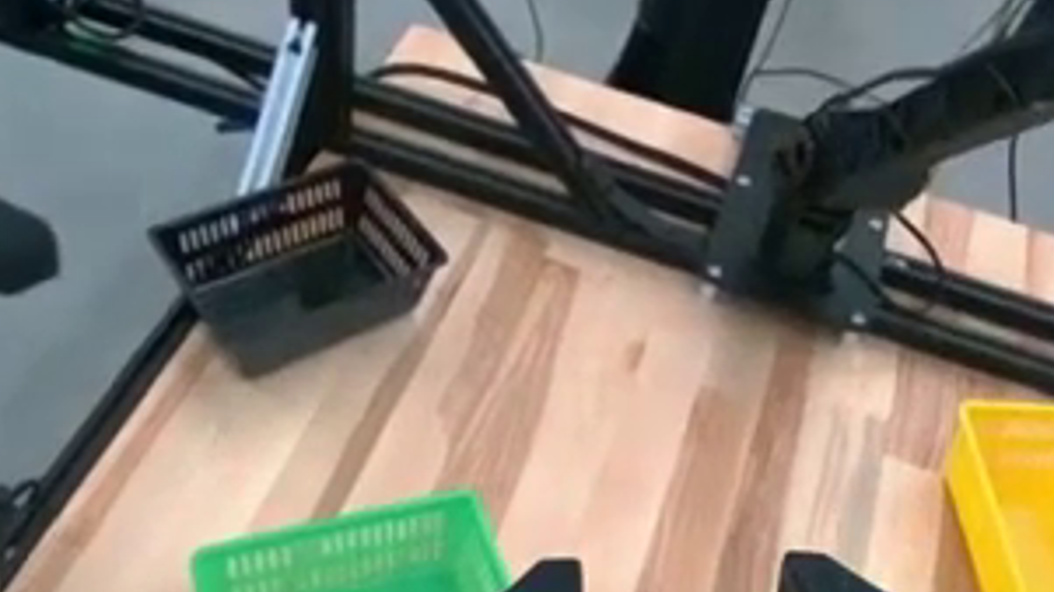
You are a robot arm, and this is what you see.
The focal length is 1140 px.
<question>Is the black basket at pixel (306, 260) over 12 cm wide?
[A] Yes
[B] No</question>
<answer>A</answer>
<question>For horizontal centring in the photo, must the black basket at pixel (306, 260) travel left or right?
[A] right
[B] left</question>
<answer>A</answer>
